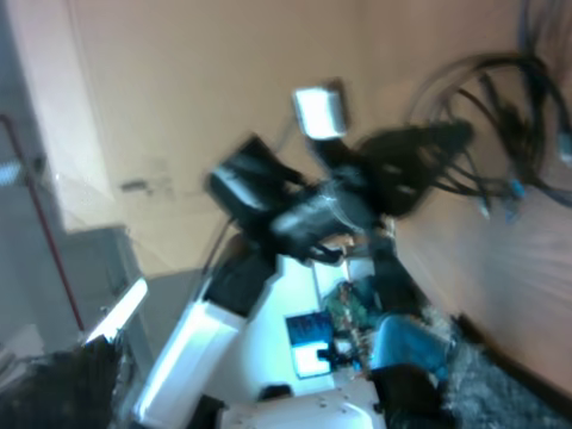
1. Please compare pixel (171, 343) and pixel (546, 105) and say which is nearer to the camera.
pixel (546, 105)
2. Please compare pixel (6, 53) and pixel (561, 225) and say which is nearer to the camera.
pixel (561, 225)
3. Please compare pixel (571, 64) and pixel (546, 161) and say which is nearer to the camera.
pixel (571, 64)
